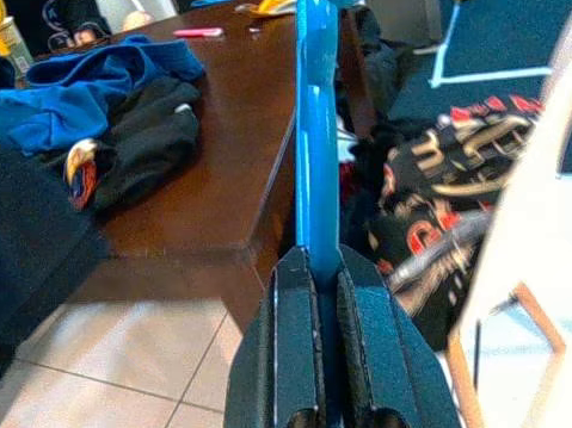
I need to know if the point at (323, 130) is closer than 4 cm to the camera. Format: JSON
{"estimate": false}
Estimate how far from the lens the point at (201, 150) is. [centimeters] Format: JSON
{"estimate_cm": 46.6}
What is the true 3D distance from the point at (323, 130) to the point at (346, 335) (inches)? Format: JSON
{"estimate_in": 1.6}
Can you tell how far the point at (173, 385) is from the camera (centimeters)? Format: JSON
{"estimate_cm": 115.3}
